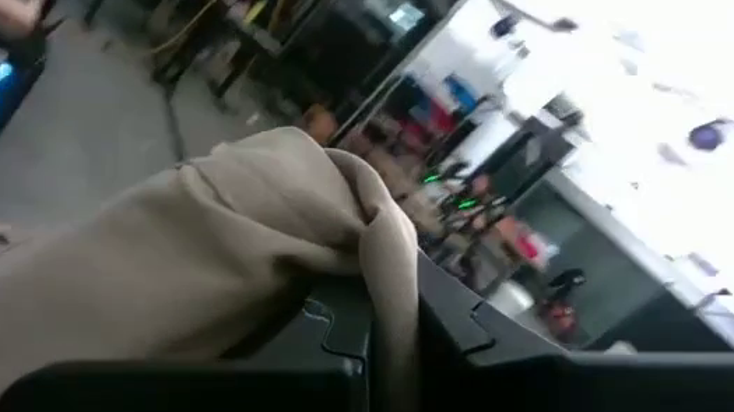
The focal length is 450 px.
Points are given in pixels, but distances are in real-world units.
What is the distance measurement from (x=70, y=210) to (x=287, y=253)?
235.9cm

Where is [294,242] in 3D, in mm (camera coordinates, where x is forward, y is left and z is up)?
(102, 17, -8)

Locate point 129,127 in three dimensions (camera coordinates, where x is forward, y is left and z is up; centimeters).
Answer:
(292.0, 158.5, 52.1)

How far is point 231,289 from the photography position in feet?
0.336

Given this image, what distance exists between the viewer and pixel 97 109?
9.154ft

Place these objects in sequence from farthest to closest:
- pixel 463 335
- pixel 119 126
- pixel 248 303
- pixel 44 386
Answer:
1. pixel 119 126
2. pixel 248 303
3. pixel 463 335
4. pixel 44 386

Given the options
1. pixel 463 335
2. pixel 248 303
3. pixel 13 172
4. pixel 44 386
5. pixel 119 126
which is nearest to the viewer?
pixel 44 386

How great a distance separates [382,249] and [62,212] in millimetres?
2336

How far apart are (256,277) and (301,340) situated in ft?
0.142

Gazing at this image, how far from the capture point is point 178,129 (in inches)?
134.04

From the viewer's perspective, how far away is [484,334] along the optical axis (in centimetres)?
6.5

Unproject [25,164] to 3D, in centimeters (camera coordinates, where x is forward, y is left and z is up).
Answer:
(201.4, 159.1, 19.5)

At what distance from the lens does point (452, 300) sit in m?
0.076

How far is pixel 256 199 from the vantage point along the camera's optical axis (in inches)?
4.19

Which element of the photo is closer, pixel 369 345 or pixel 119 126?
pixel 369 345

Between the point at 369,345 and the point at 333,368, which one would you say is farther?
the point at 369,345

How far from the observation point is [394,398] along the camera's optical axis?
0.257 ft

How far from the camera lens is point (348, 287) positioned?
8.0cm

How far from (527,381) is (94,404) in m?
0.038

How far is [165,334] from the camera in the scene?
103mm

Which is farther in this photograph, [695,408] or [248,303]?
[248,303]

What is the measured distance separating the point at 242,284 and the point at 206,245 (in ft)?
0.043
